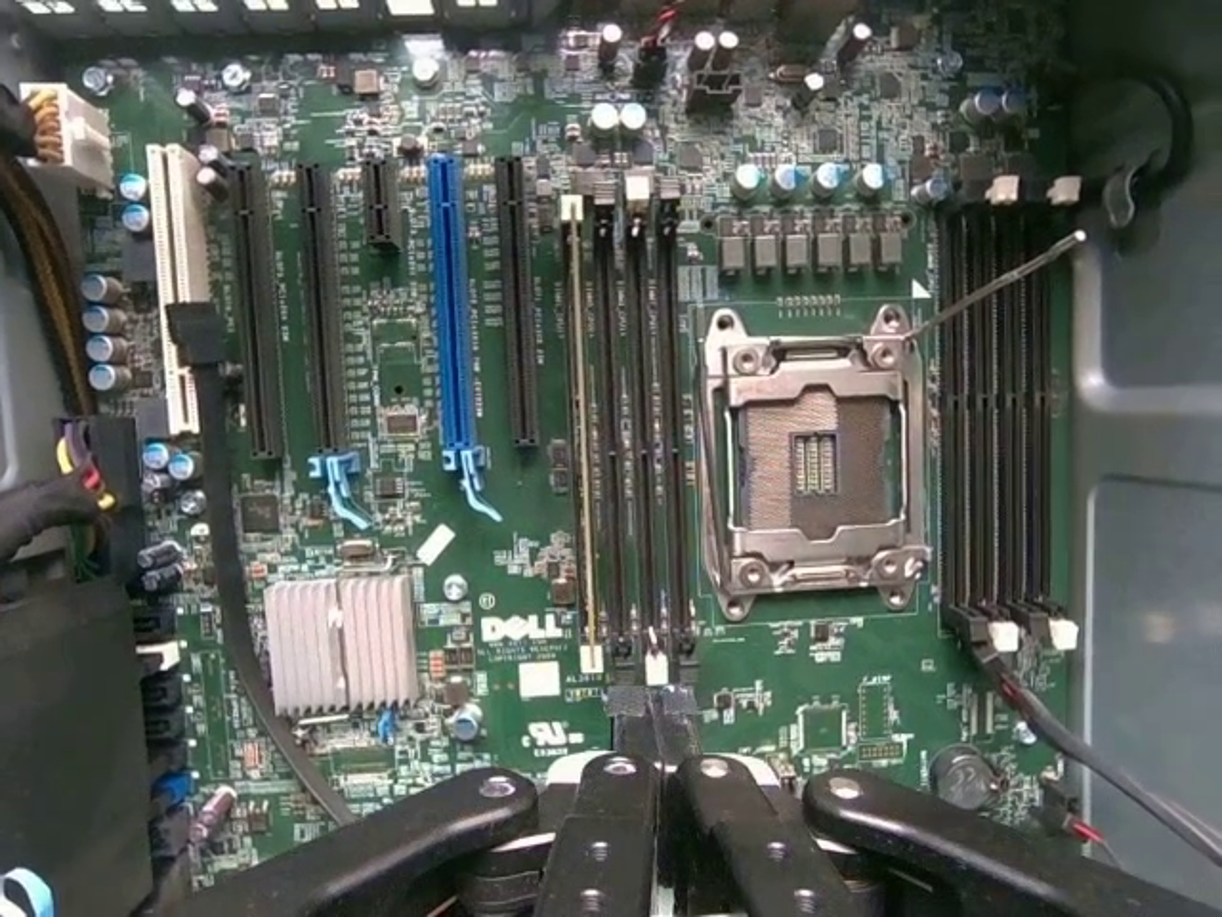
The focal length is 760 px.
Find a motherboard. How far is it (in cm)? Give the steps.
Location: (604, 415)
Edge pixels: (143, 465), (1063, 398)
Apparent size = √((1063 - 143)² + (465 - 398)²) = 922 px
Real size ≈ 30.2 cm
Depth = focal length × real size / apparent size = 760 × 30.2 / 922 = 24.9 cm
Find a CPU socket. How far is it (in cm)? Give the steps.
Location: (812, 421)
Edge pixels: (807, 339), (818, 589)
Apparent size = √((818 - 807)² + (589 - 339)²) = 250 px
Real size ≈ 8.3 cm
Depth = focal length × real size / apparent size = 760 × 8.3 / 250 = 25.2 cm
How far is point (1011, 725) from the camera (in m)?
0.26
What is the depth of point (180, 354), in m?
0.22
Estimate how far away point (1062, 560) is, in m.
0.26
